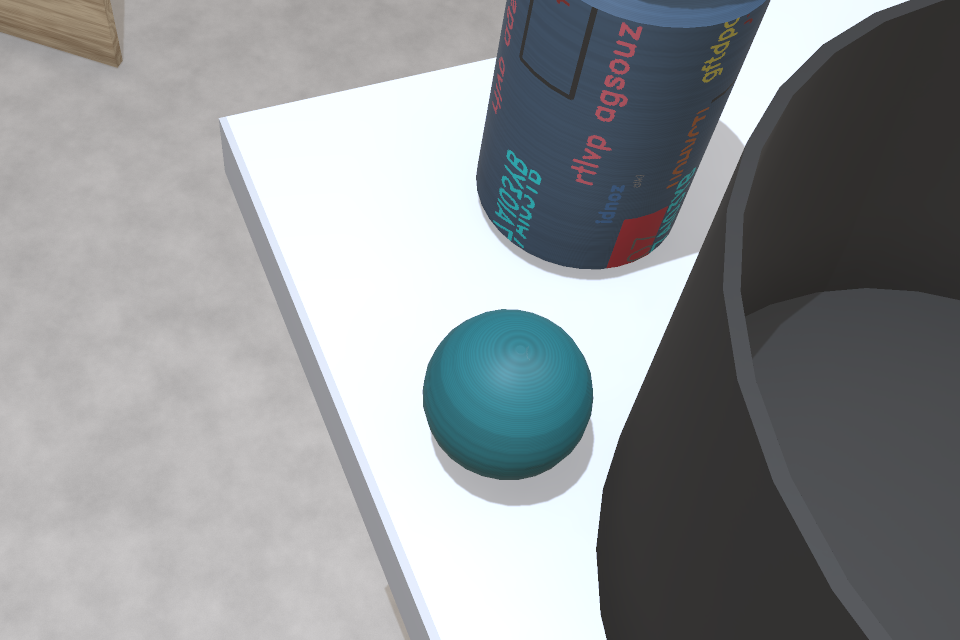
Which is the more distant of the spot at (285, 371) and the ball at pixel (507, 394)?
spot at (285, 371)
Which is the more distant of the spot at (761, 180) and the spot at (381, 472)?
spot at (381, 472)
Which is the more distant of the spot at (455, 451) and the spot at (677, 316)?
spot at (455, 451)
